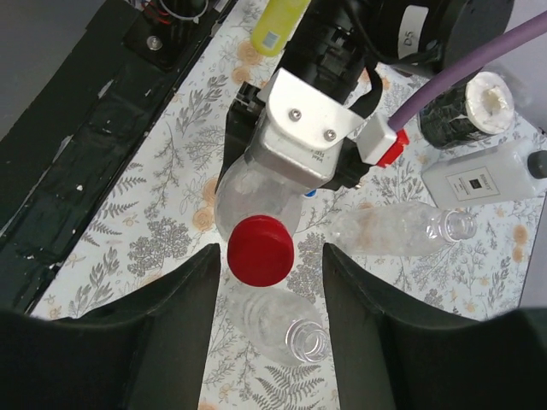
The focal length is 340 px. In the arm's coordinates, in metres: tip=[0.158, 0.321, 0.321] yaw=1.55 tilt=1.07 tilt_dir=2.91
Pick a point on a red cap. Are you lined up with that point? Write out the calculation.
Red cap: pixel (261, 250)
Going straight down, the gripper lands at: (268, 252)
Gap right in the picture ≈ -0.003 m
Gap up in the picture ≈ 0.000 m
Picture right, in the arm's axes = (cos(yaw), sin(yaw)) = (cos(1.55), sin(1.55)) = (0.021, 1.000)
Picture up, in the arm's axes = (-sin(yaw), cos(yaw)) = (-1.000, 0.021)
Move = gap right · picture right + gap up · picture up = -0.003 · (0.021, 1.000) + 0.000 · (-1.000, 0.021) = (0.000, -0.003) m
Goal = tip + move = (0.158, 0.321) + (0.000, -0.003) = (0.158, 0.318) m
Length of the move = √(0.000² + (-0.003)²) = 0.003 m
Lined up (within 0.02 m)? 0.003 < 0.02, so yes
